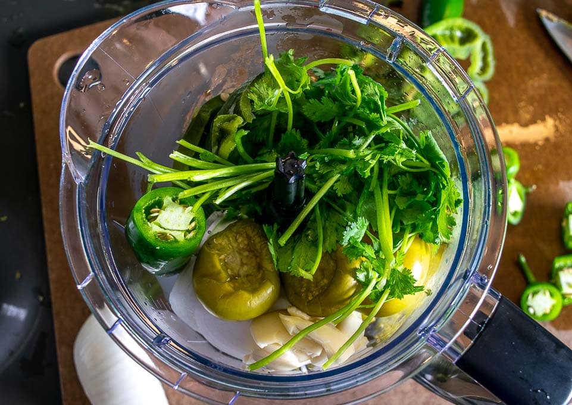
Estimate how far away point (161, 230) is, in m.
0.30
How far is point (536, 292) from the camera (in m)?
0.41
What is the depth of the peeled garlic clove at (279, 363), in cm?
31.2
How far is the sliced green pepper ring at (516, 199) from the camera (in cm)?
42.6
